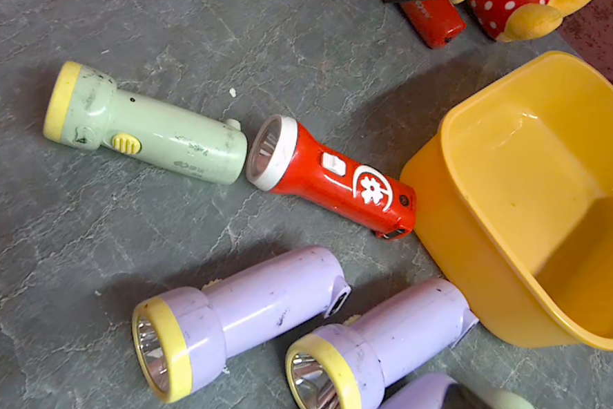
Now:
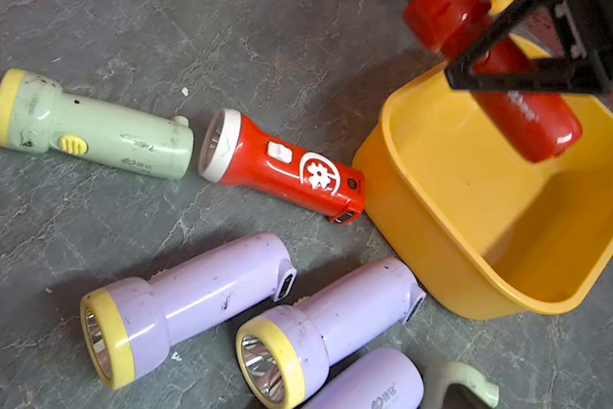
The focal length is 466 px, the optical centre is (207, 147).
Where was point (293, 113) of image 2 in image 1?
[340, 121]
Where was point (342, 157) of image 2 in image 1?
[389, 171]
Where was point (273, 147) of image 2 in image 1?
[327, 158]
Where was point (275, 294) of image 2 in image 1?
[326, 311]
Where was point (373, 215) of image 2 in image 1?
[421, 233]
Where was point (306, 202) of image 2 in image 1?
[356, 215]
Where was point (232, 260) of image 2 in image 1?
[288, 275]
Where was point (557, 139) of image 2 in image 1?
moved
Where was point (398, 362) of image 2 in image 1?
hidden
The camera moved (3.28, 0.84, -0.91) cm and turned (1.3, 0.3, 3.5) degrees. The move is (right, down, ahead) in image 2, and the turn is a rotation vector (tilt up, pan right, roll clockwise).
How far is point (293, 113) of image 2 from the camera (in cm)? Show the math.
Match in image 1: (340, 121)
Lens distortion: small
Corrected for the turn = (340, 121) rotated by (-1.3, -0.3, -3.5) degrees = (336, 124)
Shift in x = 336 − 293 = 43 px
Pixels from centre = 336 − 207 = 129 px
Depth = (focal length × move right − pixels from centre × move ahead) / shift = (466 × 3.28 − 129 × (-0.91)) / 43 = (1528.48 − (-117.39)) / 43 = 1645.87 / 43 = 38.3 cm
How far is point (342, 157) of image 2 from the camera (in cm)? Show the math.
Match in image 1: (389, 171)
Lens distortion: small
Corrected for the turn = (389, 171) rotated by (-1.3, -0.3, -3.5) degrees = (388, 170)
Shift in x = 388 − 342 = 46 px
Pixels from centre = 388 − 207 = 181 px
Depth = (focal length × move right − pixels from centre × move ahead) / shift = (466 × 3.28 − 181 × (-0.91)) / 46 = (1528.48 − (-164.71)) / 46 = 1693.19 / 46 = 36.8 cm
